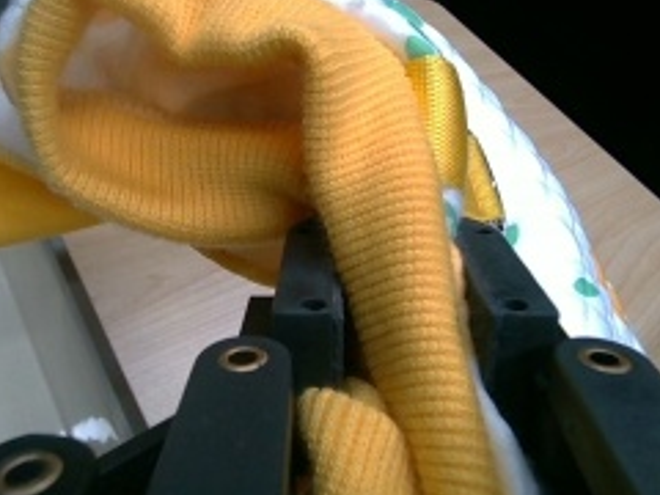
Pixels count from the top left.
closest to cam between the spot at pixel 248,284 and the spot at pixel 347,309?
the spot at pixel 347,309
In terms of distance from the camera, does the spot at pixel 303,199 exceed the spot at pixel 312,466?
yes
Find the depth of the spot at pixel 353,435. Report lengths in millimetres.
approx. 74 mm
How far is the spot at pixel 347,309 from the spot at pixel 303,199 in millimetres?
approx. 25 mm
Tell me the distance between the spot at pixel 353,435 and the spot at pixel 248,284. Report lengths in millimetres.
approx. 257 mm
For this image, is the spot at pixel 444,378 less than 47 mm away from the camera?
no
